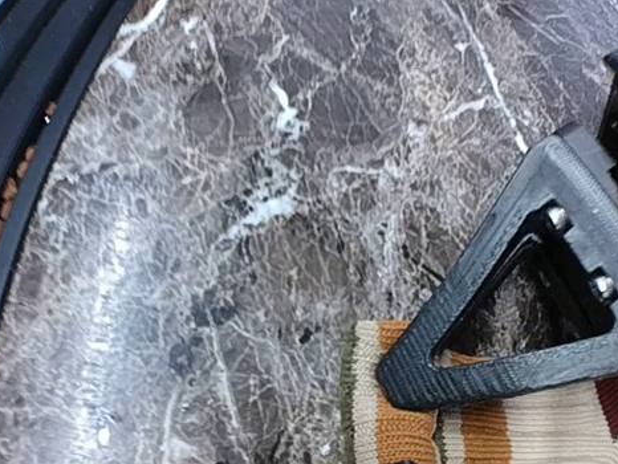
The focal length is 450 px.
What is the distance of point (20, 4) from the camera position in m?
0.188

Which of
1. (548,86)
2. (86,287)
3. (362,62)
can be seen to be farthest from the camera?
(548,86)

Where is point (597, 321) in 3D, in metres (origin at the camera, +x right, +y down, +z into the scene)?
(0.076, 0.023, 0.102)

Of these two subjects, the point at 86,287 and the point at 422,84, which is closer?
the point at 86,287

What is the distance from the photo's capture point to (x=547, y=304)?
0.518 ft

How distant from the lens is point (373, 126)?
7.22 inches

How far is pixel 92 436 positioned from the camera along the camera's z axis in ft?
0.359

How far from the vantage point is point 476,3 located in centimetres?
25.9

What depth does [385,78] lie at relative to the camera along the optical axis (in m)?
0.200

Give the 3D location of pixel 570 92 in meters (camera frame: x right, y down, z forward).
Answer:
(0.156, -0.085, 0.232)

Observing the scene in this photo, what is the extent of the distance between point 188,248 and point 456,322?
85 millimetres

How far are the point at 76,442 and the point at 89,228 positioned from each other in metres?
0.069

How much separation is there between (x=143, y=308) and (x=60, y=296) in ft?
0.092

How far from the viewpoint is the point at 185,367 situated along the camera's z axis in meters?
0.125

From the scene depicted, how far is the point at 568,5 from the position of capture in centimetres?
30.0

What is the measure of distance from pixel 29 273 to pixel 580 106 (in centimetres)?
28.2

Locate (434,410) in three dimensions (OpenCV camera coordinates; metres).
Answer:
(0.035, 0.050, 0.118)

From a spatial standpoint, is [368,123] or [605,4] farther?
[605,4]

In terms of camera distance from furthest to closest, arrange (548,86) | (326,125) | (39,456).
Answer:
(548,86), (326,125), (39,456)

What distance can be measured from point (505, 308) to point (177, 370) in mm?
115

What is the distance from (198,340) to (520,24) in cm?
27.5

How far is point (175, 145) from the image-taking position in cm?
16.1
